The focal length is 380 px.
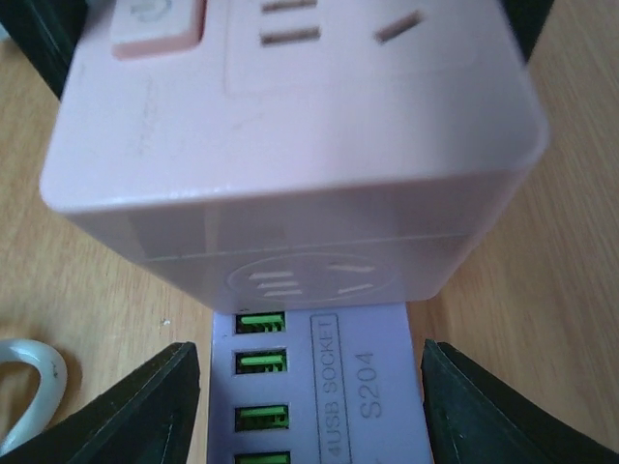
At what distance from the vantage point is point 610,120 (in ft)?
0.503

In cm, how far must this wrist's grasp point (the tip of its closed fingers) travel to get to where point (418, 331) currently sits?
4.3

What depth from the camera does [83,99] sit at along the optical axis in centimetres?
4.9

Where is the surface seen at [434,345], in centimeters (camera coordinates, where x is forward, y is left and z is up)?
(8.8, -3.0, -2.7)

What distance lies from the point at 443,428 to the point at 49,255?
14.0cm

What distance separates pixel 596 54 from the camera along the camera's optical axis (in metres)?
0.169

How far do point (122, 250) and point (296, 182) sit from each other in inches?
1.16

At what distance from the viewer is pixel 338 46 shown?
0.047 meters

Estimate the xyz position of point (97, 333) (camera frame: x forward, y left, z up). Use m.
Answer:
(0.125, 0.069, -0.035)

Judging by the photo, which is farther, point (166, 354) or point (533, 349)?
point (533, 349)

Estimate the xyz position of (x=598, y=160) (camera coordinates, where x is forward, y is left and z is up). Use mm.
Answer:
(145, -113, 26)

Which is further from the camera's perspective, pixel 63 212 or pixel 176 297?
pixel 176 297

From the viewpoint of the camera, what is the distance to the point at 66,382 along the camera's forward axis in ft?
0.389

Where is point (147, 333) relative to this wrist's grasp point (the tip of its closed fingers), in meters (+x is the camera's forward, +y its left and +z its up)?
(0.029, 0.053, -0.001)

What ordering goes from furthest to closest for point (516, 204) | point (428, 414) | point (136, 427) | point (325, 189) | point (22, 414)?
point (516, 204), point (22, 414), point (428, 414), point (136, 427), point (325, 189)

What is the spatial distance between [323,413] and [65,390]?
87 mm

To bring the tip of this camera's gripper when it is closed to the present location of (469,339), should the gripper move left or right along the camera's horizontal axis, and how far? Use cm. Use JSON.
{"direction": "right", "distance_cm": 5.1}

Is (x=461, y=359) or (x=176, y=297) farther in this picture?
(x=176, y=297)

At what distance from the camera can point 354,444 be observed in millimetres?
81

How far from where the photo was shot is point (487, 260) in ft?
0.427

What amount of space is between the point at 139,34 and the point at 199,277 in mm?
38

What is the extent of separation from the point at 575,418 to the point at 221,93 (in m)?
0.129

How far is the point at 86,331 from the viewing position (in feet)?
0.412

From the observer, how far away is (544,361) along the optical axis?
4.54 inches

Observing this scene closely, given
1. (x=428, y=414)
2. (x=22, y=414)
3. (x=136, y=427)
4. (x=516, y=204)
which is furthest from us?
(x=516, y=204)

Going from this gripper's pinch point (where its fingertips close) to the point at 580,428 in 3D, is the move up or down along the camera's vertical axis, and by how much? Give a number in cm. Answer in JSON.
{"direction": "down", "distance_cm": 2.3}
